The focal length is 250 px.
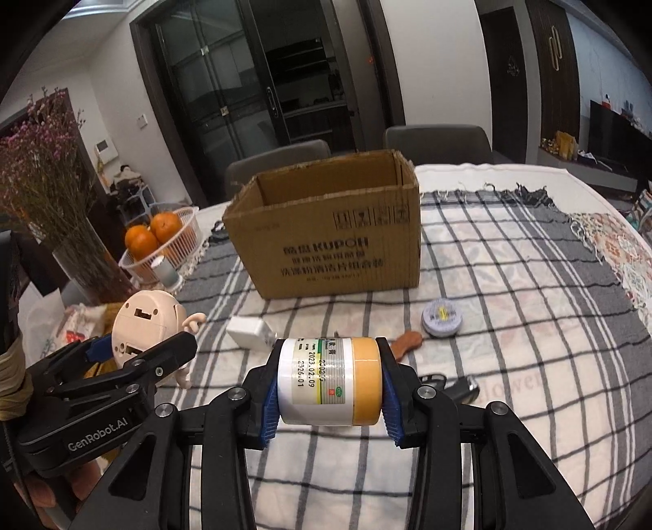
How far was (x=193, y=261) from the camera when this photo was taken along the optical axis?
530 millimetres

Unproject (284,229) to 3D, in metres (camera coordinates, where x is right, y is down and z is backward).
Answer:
(-0.051, -0.058, -0.276)

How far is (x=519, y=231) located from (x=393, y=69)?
1.244 metres

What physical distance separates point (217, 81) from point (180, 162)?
2.116 feet

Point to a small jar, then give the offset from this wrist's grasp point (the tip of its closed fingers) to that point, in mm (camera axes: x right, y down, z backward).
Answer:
[330,381], offset (-1, 1, 41)

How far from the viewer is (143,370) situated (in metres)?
0.091

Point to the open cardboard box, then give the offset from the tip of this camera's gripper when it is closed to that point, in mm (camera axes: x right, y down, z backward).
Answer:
(326, 228), offset (-5, -93, -141)

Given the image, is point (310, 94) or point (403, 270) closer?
point (403, 270)

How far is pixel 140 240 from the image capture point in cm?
44.9

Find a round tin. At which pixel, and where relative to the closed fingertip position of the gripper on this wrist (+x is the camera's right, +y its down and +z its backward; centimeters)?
(442, 318), offset (13.1, 0.8, -14.1)

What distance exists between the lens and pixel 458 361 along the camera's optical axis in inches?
9.66

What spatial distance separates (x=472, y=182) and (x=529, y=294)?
0.382 meters

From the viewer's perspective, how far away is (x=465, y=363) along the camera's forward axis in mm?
241

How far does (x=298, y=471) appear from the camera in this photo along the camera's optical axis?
0.647ft

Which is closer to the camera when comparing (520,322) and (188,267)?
(520,322)

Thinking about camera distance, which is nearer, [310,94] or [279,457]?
[279,457]

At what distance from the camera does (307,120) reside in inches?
113.62

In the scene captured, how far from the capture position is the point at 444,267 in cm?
35.1

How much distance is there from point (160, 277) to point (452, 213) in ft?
2.024

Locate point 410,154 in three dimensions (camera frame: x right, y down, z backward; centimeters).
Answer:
(24.8, -38.9, -67.9)
